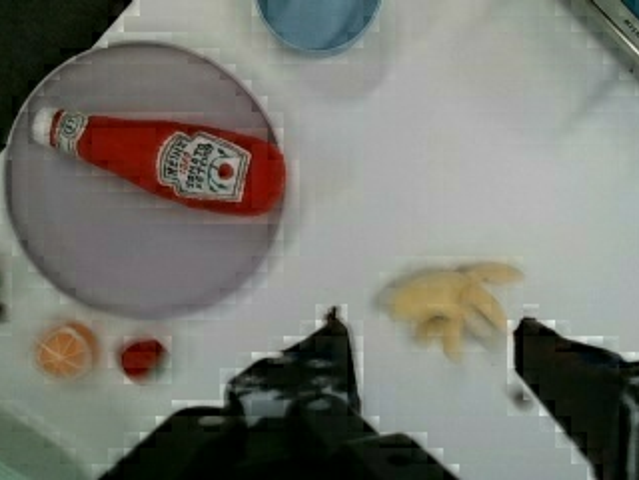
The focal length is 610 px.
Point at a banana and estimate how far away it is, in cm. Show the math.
Position in the image: (448, 301)
Opposite edges: (414, 332), (513, 268)
Apparent size = sqrt((513 - 414)^2 + (332 - 268)^2) = 118 px
Physical size: about 11.4 cm
Depth = focal length * physical size / apparent size = 610 * 11.4 / 118 = 58.9 cm
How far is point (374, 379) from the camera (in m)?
0.590
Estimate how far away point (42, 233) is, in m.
0.580
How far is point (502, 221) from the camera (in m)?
0.594
